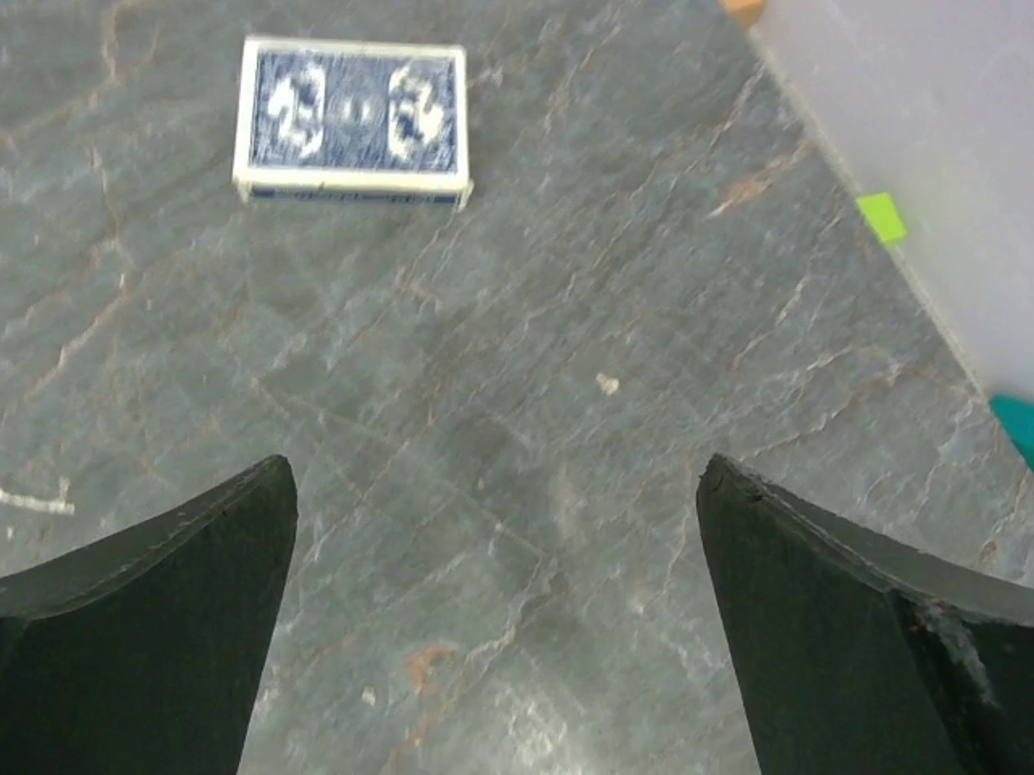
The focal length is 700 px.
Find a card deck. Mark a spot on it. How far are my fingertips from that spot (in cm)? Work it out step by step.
Where the fingertips would meet: pixel (496, 468), depth ≈ 15.0 cm
Card deck: pixel (353, 117), depth ≈ 27.5 cm
Ahead = object depth - fingertip depth = 27.5 - 15.0 = 12.5 cm
Right of the fingertips ≈ -5.8 cm
Down from the fingertips ≈ -12.4 cm
Distance = √(ahead² + right² + down²) = √(12.5² + (-5.8)² + (-12.4)²) = 18.5 cm
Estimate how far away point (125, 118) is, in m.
0.283
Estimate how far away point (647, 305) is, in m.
0.289
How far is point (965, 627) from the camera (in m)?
0.064
